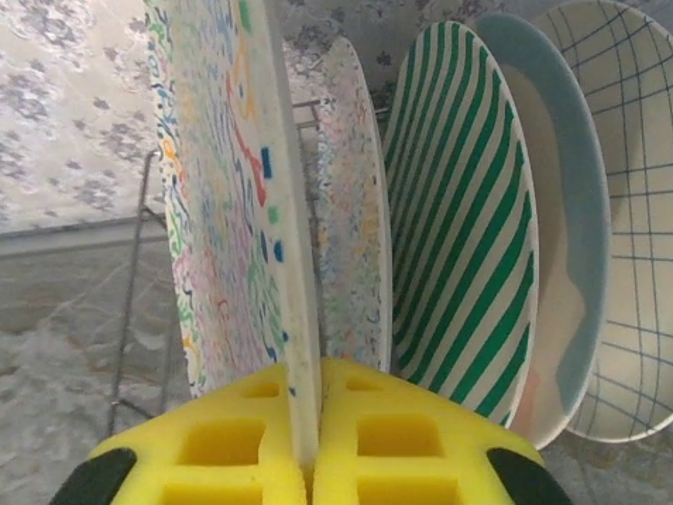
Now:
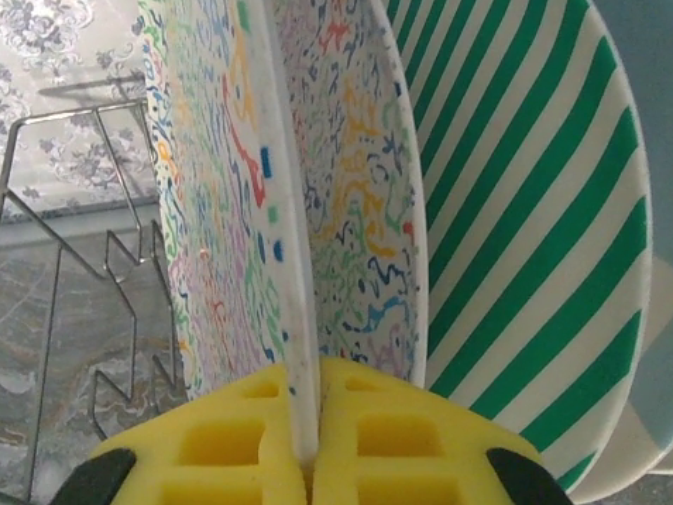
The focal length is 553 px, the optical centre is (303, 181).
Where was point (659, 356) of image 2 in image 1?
[571, 351]
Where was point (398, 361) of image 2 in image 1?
[377, 342]
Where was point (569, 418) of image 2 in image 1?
[503, 388]
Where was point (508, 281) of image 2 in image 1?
[478, 292]
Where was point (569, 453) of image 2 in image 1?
[502, 411]
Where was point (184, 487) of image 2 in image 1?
on the gripper
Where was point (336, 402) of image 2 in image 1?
on the gripper
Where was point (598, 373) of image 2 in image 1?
[515, 359]
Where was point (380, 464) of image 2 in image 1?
on the gripper
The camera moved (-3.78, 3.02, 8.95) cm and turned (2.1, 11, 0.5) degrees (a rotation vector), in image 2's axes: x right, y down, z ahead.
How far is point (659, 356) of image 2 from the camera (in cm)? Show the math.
Same point in image 1: (571, 351)
Lens distortion: small
Corrected for the turn = (571, 351) rotated by (-2.1, -11, -0.5) degrees = (453, 359)
Disparity in x = 453 − 659 = -206 px
Pixels from centre = 453 − 303 = 150 px
Depth = (focal length × move right − pixels from centre × move ahead) ÷ disparity = (553 × (-3.78) − 150 × 8.95) ÷ (-206) = (-2090.34 − 1342.5) ÷ (-206) = -3432.84 ÷ (-206) = 16.7 cm
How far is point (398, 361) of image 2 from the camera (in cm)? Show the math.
Same point in image 1: (377, 342)
Lens distortion: small
Corrected for the turn = (377, 342) rotated by (-2.1, -11, -0.5) degrees = (272, 363)
Disparity in x = 272 − 398 = -126 px
Pixels from centre = 272 − 303 = -31 px
Depth = (focal length × move right − pixels from centre × move ahead) ÷ disparity = (553 × (-3.78) − (-31) × 8.95) ÷ (-126) = (-2090.34 − (-277.45)) ÷ (-126) = -1812.89 ÷ (-126) = 14.4 cm
